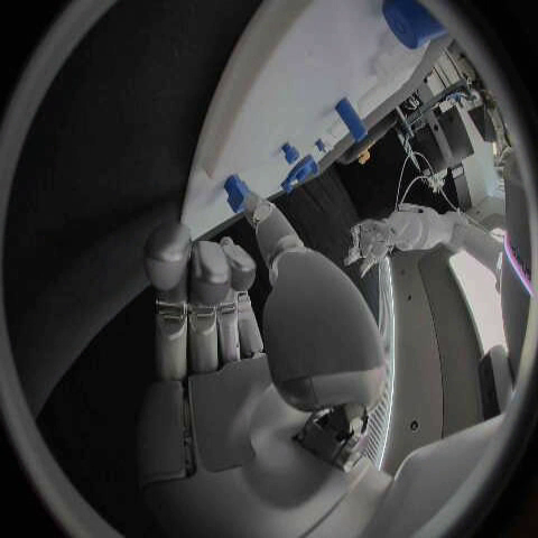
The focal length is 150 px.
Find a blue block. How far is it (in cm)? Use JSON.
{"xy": [235, 189], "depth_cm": 12.0}
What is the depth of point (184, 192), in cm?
10.6
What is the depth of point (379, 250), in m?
0.35
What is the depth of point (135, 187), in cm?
6.4
